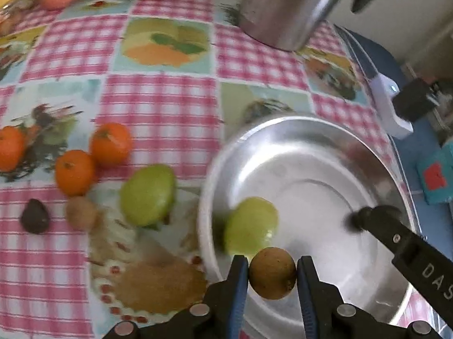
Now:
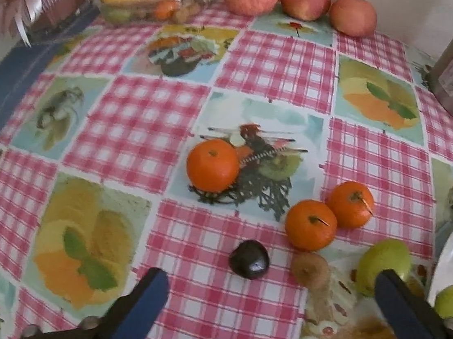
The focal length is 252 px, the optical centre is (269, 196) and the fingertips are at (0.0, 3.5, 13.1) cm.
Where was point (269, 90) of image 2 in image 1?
[58, 70]
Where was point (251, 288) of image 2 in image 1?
[45, 243]
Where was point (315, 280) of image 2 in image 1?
[80, 221]
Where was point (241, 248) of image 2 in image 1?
[26, 209]
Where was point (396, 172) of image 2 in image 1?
[174, 105]
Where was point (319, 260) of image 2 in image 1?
[80, 202]
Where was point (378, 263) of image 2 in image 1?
[133, 192]
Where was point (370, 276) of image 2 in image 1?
[130, 206]
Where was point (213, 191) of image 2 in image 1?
[9, 170]
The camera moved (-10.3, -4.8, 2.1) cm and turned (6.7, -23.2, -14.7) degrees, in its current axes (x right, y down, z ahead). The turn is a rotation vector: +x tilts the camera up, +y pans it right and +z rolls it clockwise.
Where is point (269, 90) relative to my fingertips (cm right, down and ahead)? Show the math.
Same point in image 1: (58, 70)
Lens distortion: too large to triangulate
Depth ≈ 24.2 cm
Right of the camera ≈ 0.0 cm
Down from the camera ≈ -10.8 cm
Offset = (right, down, depth) - fingertips = (0.0, -10.8, 24.2) - (0.0, 3.5, 13.1) = (0.0, -14.3, 11.1) cm
Between the fingers? no
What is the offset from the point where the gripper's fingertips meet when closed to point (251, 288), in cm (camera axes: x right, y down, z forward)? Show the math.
Same point in image 1: (45, 243)
Lens distortion: too large to triangulate
Depth ≈ 17.3 cm
Right of the camera ≈ -1.3 cm
Down from the camera ≈ 6.7 cm
Offset = (right, down, depth) - fingertips = (-1.3, 6.7, 17.3) - (0.0, 3.5, 13.1) = (-1.3, 3.2, 4.2) cm
Between the fingers? no
